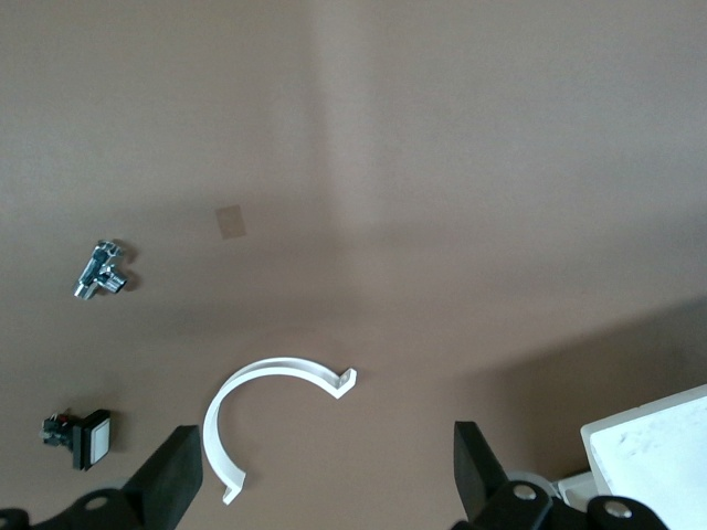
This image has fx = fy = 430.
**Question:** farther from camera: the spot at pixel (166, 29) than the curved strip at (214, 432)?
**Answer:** No.

